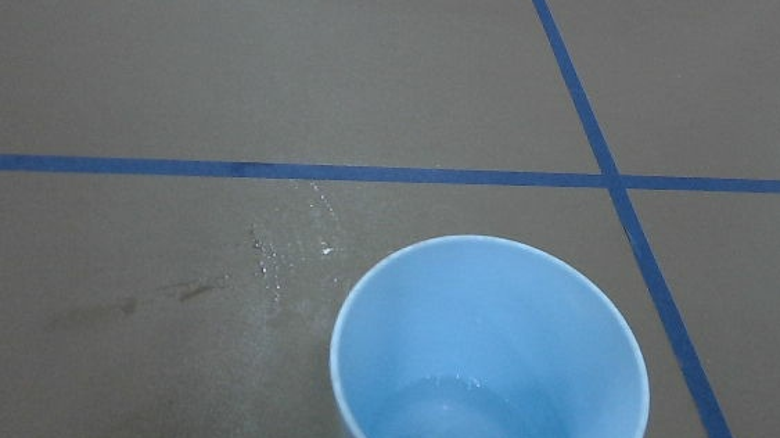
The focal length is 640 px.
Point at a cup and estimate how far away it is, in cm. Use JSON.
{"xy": [491, 386], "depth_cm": 21.6}
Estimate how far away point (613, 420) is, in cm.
16.2
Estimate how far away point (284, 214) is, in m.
0.283
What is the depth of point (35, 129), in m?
0.292
